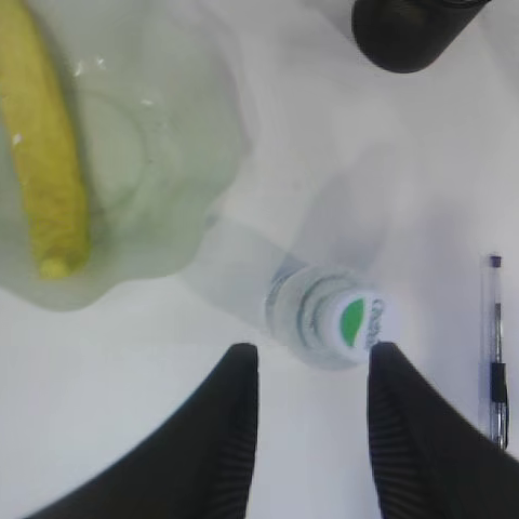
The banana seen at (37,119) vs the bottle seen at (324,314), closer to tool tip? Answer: The bottle.
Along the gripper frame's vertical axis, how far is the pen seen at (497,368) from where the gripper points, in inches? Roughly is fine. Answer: In the gripper's own frame, the vertical correction needed to align with the pen seen at (497,368) is 6 inches down.
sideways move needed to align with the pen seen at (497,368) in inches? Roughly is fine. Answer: Right by 6 inches.
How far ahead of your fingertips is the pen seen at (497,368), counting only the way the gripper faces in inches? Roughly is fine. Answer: 10 inches.
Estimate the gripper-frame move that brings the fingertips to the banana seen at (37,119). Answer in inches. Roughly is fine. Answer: Left by 7 inches / up by 1 inch / forward by 9 inches.
